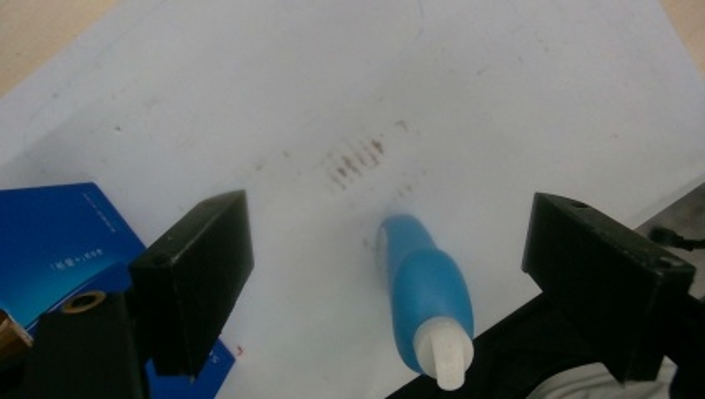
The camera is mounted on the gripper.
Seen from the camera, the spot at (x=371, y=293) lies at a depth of 39.6 centimeters.
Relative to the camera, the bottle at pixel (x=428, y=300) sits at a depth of 22.4 centimeters.
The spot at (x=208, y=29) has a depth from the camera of 35.7 centimeters.
